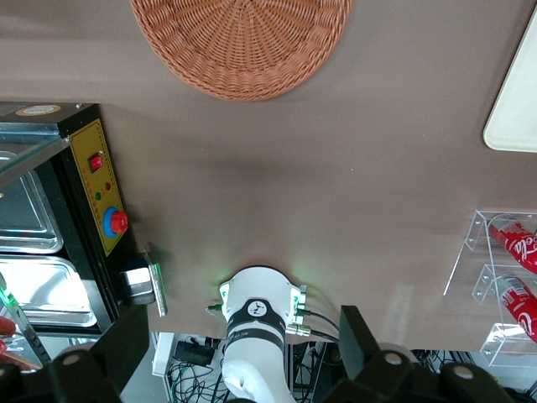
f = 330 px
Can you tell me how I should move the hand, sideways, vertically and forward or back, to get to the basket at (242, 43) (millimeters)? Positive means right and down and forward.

-29, -238, +364

